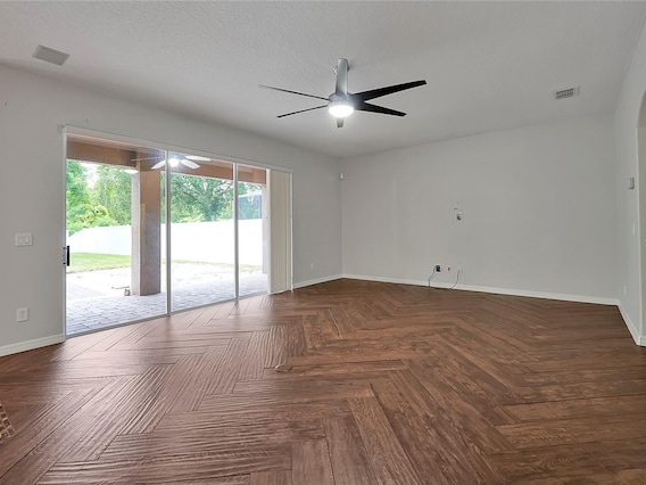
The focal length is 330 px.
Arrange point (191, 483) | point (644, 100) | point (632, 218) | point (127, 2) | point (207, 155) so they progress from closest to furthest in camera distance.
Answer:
point (191, 483) → point (127, 2) → point (644, 100) → point (632, 218) → point (207, 155)

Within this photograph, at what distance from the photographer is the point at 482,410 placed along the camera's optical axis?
204 cm

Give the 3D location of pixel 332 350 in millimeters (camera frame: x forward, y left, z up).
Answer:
(3073, -90, -1013)

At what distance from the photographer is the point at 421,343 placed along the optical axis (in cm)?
321

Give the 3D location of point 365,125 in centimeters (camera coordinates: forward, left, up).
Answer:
(496, -65, 177)

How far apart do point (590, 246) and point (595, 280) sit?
0.49 metres

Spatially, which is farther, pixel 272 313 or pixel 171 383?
pixel 272 313

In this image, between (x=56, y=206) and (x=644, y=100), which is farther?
(x=56, y=206)

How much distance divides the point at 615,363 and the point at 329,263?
493 centimetres

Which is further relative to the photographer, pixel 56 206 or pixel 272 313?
pixel 272 313

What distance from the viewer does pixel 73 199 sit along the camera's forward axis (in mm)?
3577

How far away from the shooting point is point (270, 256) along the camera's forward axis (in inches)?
224

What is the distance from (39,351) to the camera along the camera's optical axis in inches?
122

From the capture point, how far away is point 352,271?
7294mm

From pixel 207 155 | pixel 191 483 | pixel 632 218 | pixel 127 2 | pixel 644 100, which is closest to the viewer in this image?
pixel 191 483

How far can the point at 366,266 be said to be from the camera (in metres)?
7.07

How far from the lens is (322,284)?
21.8ft

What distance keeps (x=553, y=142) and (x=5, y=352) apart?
715 cm

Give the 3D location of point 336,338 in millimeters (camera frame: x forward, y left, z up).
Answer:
(3390, -134, -999)

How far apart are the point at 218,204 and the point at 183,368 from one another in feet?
9.43

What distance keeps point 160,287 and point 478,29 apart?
4582 millimetres

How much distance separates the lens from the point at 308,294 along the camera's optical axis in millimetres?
5627

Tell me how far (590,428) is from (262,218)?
4.84 m
